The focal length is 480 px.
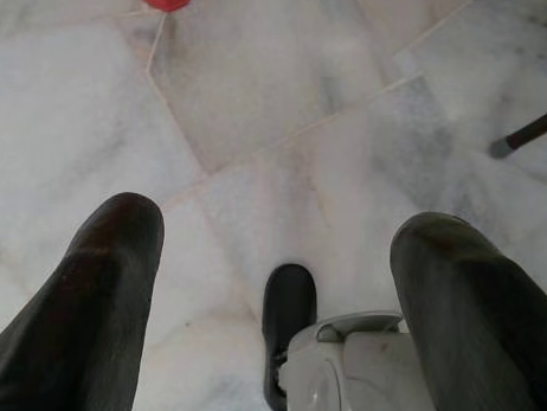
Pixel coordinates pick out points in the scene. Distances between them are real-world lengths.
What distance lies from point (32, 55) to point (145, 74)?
0.158 m

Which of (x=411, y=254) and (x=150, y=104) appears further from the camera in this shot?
(x=150, y=104)

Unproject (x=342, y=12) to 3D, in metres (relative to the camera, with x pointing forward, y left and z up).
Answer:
(0.690, -0.097, 0.274)

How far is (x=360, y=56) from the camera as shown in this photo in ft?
2.256

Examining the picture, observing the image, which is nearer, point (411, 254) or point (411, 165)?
point (411, 254)

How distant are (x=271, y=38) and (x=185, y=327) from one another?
0.414m

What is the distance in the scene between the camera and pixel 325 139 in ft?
2.208

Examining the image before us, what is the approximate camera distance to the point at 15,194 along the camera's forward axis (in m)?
0.632

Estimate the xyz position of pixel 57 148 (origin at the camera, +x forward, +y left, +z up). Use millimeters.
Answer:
(640, 295, 78)

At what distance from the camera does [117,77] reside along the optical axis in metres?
0.653

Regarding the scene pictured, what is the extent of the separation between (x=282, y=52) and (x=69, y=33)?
0.973 ft

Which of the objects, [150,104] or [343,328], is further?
[150,104]

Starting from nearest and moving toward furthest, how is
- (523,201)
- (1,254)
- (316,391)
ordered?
1. (316,391)
2. (1,254)
3. (523,201)

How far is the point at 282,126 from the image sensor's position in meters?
0.669

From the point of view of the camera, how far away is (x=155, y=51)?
25.99 inches

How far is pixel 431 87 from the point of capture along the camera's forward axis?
0.694 m

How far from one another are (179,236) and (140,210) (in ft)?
1.826

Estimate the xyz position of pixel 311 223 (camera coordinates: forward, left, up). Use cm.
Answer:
(66.2, -5.1, -2.4)

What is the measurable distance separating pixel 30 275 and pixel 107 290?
0.640 meters

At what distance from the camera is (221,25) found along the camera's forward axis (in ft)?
2.205

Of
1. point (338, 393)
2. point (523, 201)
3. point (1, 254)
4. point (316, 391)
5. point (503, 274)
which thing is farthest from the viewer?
point (523, 201)

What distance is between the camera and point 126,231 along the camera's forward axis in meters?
0.086

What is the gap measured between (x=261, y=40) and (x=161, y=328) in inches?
16.43
